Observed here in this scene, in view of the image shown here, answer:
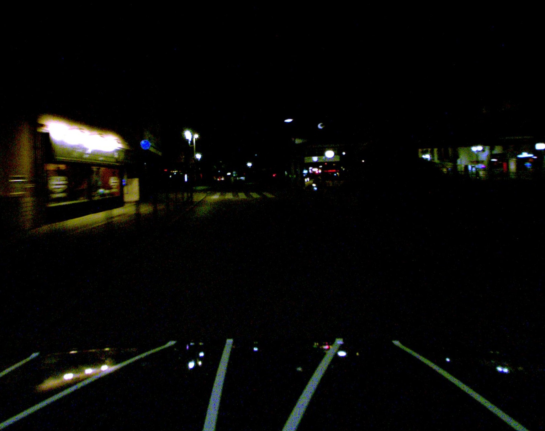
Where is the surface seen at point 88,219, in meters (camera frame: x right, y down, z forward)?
(-7.26, 0.20, 11.96)

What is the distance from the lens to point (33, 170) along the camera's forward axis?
8985mm

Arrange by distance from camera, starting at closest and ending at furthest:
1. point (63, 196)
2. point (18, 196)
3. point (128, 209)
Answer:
point (18, 196)
point (63, 196)
point (128, 209)

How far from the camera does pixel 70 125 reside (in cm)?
1091

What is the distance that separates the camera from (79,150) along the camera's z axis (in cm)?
1113

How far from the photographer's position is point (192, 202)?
1862cm

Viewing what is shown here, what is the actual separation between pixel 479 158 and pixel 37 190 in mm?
52970

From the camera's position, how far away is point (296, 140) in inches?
904

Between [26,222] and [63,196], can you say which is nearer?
[26,222]

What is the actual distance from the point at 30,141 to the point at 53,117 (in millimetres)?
1472

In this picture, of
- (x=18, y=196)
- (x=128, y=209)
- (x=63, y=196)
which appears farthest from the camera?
(x=128, y=209)

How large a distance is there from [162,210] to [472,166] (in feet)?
182

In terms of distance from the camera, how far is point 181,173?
5674cm

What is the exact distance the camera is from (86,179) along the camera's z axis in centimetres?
1225

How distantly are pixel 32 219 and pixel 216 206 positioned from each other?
909cm

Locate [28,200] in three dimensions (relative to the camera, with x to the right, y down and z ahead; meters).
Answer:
(-7.32, -0.40, 8.82)

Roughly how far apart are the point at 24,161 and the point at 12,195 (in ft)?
3.60

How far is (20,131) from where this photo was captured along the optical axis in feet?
27.3

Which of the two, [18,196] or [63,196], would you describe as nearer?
[18,196]

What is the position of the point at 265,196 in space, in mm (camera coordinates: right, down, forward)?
(-738, -1523, 25386)

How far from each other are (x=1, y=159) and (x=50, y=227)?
2973 mm

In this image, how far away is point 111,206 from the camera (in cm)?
1457

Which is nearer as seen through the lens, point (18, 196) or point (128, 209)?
point (18, 196)
